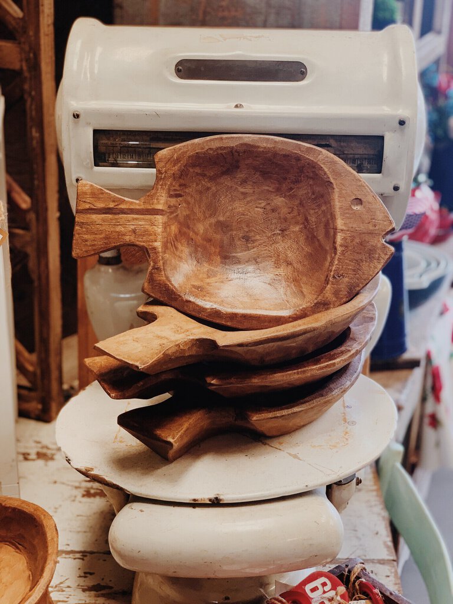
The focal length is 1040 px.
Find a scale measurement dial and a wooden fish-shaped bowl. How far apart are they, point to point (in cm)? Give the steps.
Scale measurement dial: pixel (160, 140), depth ≈ 112.6 cm
Wooden fish-shaped bowl: pixel (245, 230), depth ≈ 110.7 cm
Difference across the image ≈ 13.5 cm
Depth difference = 112.6 - 110.7 = 1.9 cm
Total distance = √(difference across the image² + depth difference²) = √(13.5² + 1.9²) = 13.6 cm
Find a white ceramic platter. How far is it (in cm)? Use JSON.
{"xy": [227, 453], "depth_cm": 101.1}
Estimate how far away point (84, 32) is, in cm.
114.8
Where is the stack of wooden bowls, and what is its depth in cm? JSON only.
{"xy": [240, 286], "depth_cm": 107.6}
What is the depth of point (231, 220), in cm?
110.6
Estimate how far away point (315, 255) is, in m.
1.065
